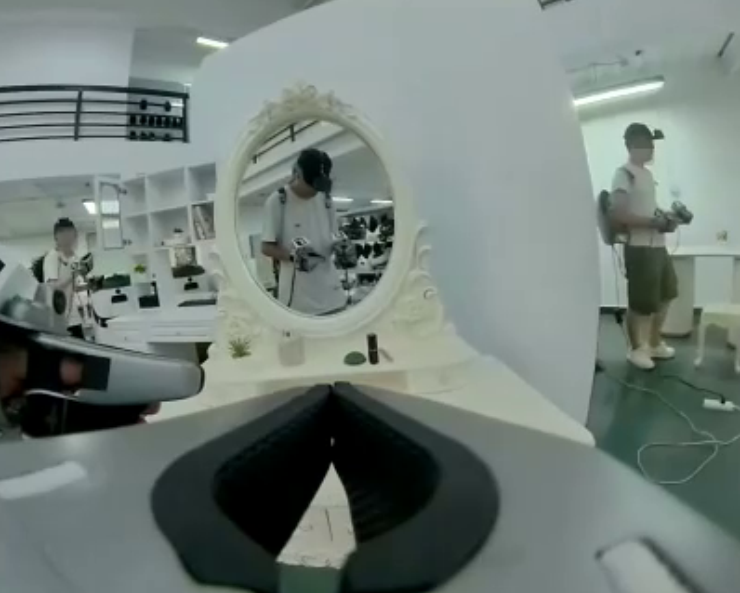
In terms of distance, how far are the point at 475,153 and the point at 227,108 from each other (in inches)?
80.16

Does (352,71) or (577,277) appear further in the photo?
(352,71)

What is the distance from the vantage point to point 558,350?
0.823 metres

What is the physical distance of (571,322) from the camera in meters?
0.792

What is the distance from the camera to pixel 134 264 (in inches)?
76.78

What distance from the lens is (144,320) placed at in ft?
5.462

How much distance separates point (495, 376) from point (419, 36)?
3.908ft

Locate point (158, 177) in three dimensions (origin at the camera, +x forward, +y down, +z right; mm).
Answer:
(1783, -933, -1731)

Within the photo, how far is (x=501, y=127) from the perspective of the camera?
0.755 m

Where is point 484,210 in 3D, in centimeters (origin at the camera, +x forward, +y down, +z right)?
(84.6, -26.0, 36.9)

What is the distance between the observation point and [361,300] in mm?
771

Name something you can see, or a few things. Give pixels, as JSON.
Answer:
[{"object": "stool", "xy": [724, 324]}, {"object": "person", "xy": [644, 244]}]

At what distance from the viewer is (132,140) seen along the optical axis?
2586 mm

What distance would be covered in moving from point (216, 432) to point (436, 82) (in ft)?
3.674

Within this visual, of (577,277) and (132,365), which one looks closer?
(132,365)

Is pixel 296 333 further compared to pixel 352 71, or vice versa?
pixel 352 71

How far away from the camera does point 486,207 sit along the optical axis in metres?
0.841

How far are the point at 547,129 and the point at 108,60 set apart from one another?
5035mm
